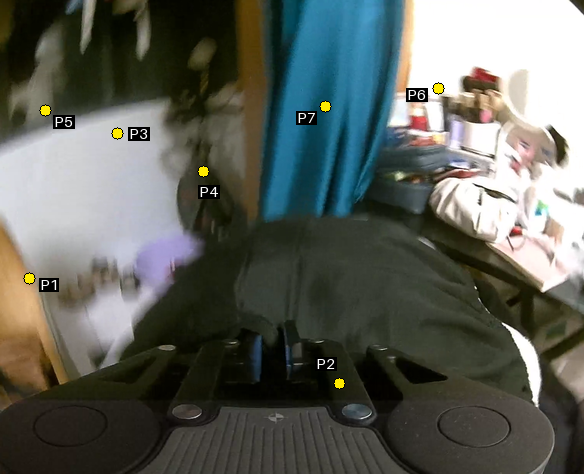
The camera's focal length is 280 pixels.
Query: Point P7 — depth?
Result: Roughly 0.520 m.
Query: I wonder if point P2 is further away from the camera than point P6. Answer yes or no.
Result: no
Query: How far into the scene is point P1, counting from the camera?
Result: Around 0.577 m.
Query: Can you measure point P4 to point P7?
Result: Looks like 1.024 m.
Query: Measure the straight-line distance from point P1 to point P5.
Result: About 0.934 m apart.
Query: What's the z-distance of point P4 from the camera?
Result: 1.402 m.
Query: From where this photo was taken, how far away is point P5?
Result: Point P5 sits about 0.920 m away.
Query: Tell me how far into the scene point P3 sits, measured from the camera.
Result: Maybe 1.259 m.
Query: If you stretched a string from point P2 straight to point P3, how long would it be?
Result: About 1.623 m.
